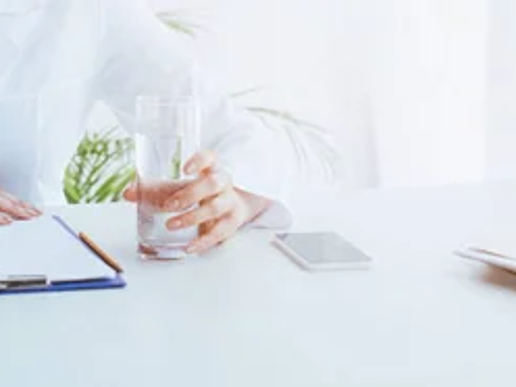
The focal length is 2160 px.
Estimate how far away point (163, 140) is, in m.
2.02
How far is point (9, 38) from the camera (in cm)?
241.8
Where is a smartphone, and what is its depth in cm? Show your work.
Pixel: (321, 252)
Endpoints: (271, 242), (373, 261)
Size in the image = √((373 - 271)² + (261 - 242)²) = 104 px
Physical size ≈ 9.8 cm
Depth = focal length · physical size / size in the image = 2160 · 9.8 / 104 = 203.5 cm
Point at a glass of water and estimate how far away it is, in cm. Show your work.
Pixel: (163, 169)
Endpoints: (159, 259), (167, 96)
Size in the image = √((167 - 159)² + (259 - 96)²) = 163 px
Physical size ≈ 15.2 cm
Depth = focal length · physical size / size in the image = 2160 · 15.2 / 163 = 201.4 cm
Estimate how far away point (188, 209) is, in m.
2.02
